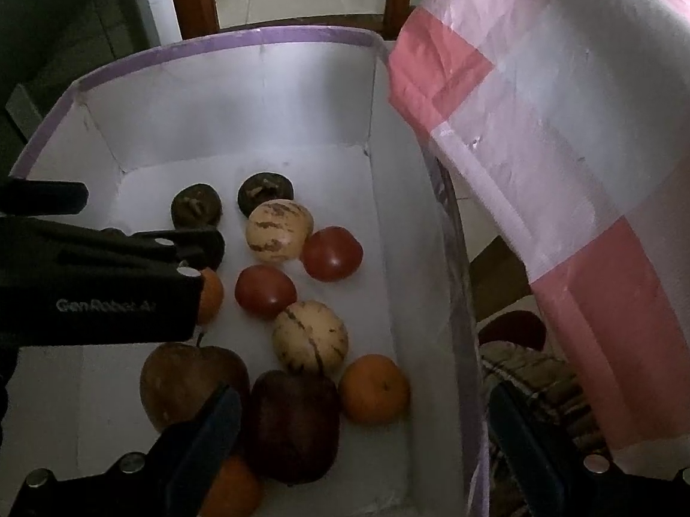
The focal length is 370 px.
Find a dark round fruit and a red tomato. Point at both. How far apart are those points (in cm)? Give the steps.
Dark round fruit: at (259, 188), depth ~ 24.9 cm
Red tomato: at (332, 253), depth ~ 22.9 cm
Offset across the image ~ 7.4 cm
Depth offset = 24.9 - 22.9 = 2.0 cm
Straight-line distance = sqrt(offset across the image**2 + depth offset**2) = sqrt(7.4**2 + 2.0**2) = 7.7 cm
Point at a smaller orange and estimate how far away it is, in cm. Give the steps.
Pixel: (375, 391)
Opposite edges: (365, 355), (383, 423)
Size in the image = sqrt((383 - 365)**2 + (423 - 355)**2) = 70 px
Actual size ~ 3.9 cm
Distance from the camera = focal length * actual size / size in the image = 370 * 3.9 / 70 = 20.6 cm
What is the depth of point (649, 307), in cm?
6.1
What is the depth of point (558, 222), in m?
0.078
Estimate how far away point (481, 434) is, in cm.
10.8
